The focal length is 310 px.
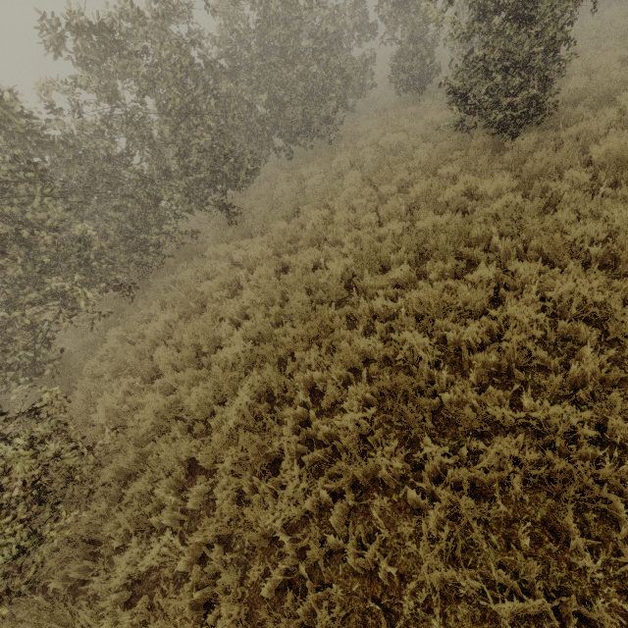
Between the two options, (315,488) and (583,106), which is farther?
(583,106)

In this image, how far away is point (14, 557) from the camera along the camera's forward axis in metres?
2.98

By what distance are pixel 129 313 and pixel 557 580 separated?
9813 mm

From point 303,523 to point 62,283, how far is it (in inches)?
240

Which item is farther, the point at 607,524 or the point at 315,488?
the point at 315,488

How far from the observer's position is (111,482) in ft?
15.9

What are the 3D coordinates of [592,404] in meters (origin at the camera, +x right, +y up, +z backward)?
(2.95, -0.96, -3.33)

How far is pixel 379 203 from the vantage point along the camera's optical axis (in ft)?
27.8

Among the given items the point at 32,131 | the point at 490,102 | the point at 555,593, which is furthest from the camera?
the point at 490,102

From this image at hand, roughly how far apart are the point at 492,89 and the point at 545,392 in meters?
7.47

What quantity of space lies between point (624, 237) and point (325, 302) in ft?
15.8

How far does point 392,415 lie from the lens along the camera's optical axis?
4293 mm

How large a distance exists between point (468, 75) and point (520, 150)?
255 cm

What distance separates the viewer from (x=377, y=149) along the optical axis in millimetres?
11242

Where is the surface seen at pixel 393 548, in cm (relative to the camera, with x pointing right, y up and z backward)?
(83, -243, -326)

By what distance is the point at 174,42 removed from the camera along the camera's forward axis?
724cm

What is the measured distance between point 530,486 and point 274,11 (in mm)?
13476

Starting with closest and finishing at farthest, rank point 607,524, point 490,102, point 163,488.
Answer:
point 607,524 < point 163,488 < point 490,102

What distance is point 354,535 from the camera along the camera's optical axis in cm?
339

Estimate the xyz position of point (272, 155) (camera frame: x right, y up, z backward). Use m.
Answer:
(-2.22, 8.44, -16.72)

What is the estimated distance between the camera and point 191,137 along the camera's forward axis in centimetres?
880

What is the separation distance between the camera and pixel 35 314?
653cm
